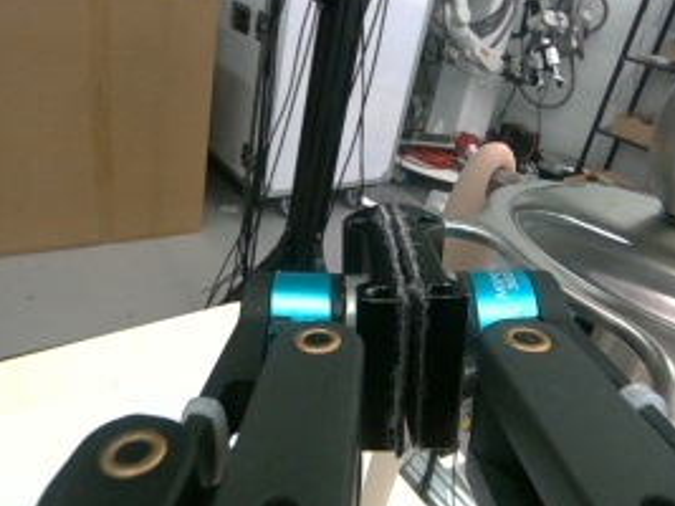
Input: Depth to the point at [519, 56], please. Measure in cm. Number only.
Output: 264.6
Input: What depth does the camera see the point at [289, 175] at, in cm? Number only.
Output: 216.0
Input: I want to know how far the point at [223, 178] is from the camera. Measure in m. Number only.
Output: 2.387
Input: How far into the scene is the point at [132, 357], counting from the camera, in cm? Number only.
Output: 61.0
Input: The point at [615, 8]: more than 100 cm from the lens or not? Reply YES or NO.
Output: YES.
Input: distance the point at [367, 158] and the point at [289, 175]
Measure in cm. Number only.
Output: 43.4
